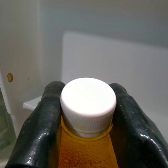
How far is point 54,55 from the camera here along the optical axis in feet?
0.709

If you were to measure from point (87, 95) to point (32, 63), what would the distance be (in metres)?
0.170

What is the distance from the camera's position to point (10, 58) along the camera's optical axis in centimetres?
18.2

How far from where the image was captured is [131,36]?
16.5 centimetres

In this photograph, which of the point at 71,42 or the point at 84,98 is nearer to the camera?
the point at 84,98

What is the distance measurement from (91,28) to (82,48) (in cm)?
3.0

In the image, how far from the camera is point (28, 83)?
0.220 m

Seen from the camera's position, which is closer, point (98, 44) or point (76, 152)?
point (76, 152)

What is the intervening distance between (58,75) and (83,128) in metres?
0.175

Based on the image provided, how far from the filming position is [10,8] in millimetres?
158

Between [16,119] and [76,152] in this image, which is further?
[16,119]

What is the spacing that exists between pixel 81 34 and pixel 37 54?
7.6cm

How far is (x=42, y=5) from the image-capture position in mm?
180

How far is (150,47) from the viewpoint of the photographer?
0.163 metres

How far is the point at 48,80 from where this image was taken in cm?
23.8

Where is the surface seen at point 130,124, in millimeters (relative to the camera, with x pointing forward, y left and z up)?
(62, -20, -17)

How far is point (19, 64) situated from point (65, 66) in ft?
0.222

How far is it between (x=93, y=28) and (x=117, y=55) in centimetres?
4.5

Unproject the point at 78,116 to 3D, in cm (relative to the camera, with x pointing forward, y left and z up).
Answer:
(6.3, 0.3, -1.4)

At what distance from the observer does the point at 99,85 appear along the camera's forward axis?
0.079 m

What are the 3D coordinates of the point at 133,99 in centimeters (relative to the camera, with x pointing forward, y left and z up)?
(7.5, -2.5, -0.8)
